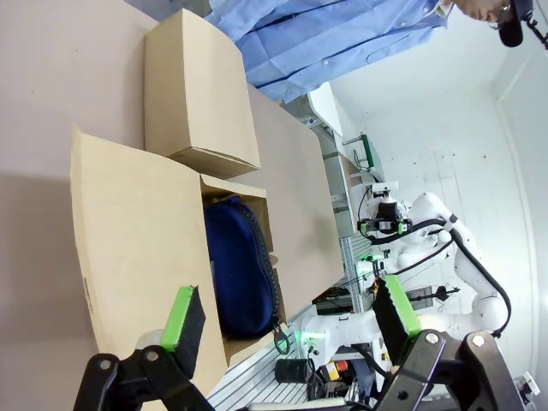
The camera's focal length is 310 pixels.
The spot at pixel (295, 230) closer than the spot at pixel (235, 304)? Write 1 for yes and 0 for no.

0

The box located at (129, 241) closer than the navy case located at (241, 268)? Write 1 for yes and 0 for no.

1

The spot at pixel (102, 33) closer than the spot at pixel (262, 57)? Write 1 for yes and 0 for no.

1

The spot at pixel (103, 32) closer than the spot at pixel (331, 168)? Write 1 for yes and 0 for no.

1

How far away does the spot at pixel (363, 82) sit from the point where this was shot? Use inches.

115.9 inches

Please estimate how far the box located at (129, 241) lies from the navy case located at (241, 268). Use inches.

9.1 inches

